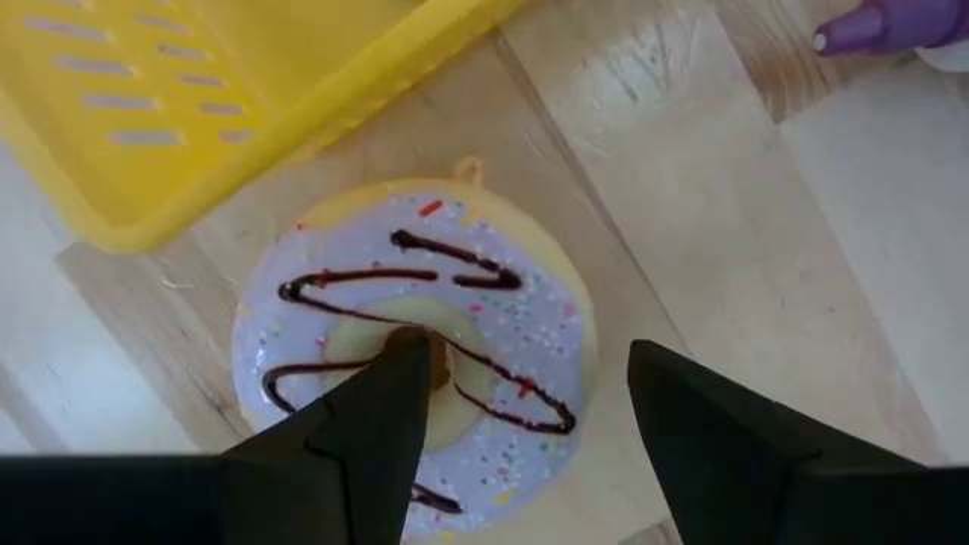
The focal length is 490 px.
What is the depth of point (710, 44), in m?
0.11
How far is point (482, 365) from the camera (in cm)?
10.1
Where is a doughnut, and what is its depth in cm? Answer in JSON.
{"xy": [453, 302], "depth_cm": 9.8}
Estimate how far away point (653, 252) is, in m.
0.12
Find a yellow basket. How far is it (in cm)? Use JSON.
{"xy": [227, 91], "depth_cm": 11.8}
